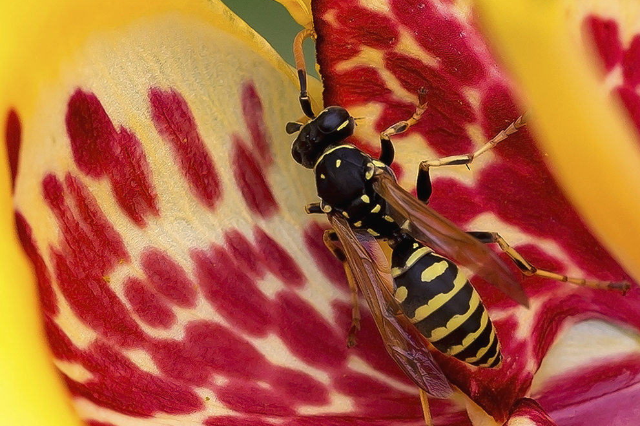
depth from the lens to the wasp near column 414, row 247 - 8 cm
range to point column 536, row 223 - 9 cm
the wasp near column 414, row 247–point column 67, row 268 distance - 2 cm
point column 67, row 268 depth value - 7 cm
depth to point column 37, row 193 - 7 cm
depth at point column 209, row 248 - 8 cm
